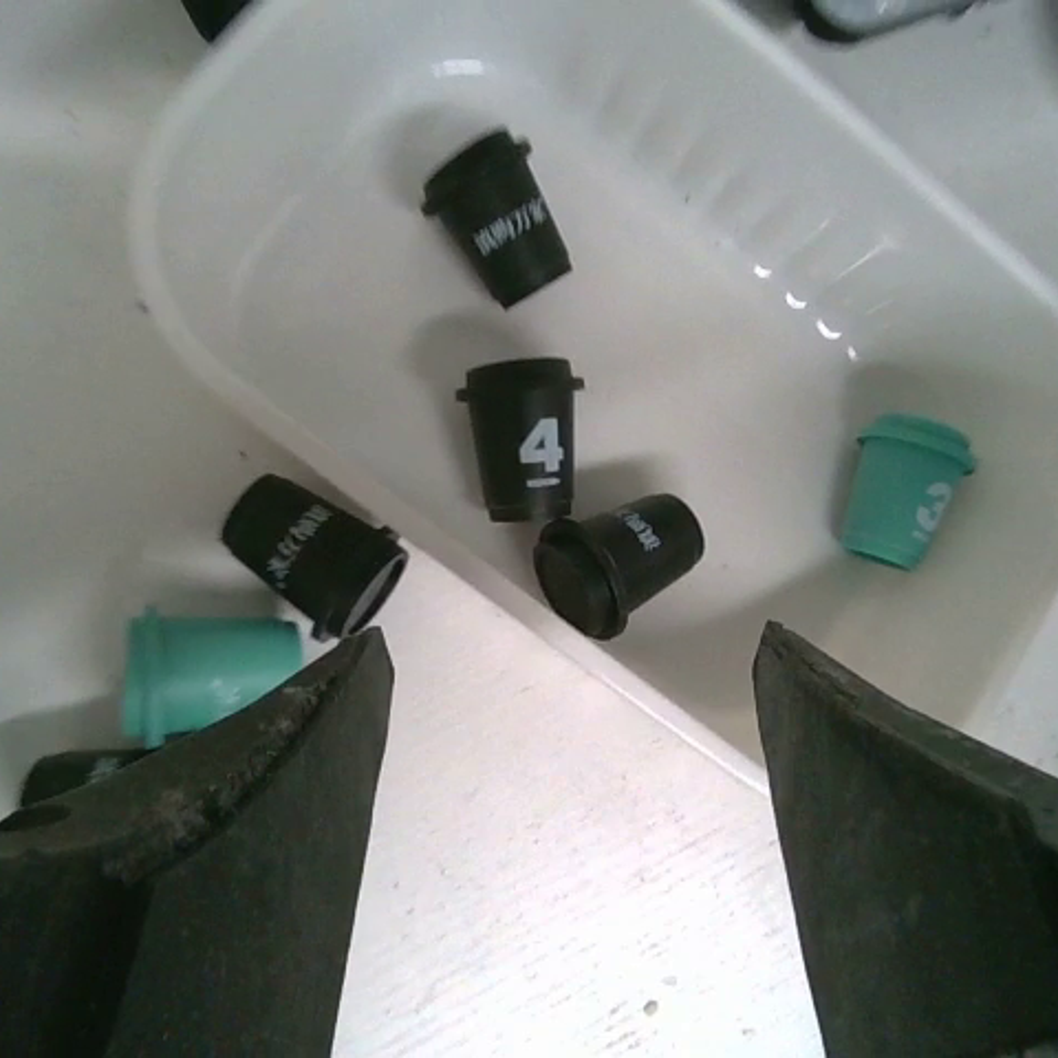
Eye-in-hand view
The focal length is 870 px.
- Would a ruler show the teal capsule located at (904, 490) as wider than 3 inches?
1. Yes 2. No
- 2
- Which is nearer in depth, the black capsule located at (316, 552) or the teal capsule located at (904, 490)?
1. the teal capsule 2. the black capsule
- 2
- What is the longest dimension of the teal capsule located at (904, 490) in inches? No need to be exact.
- 2 inches
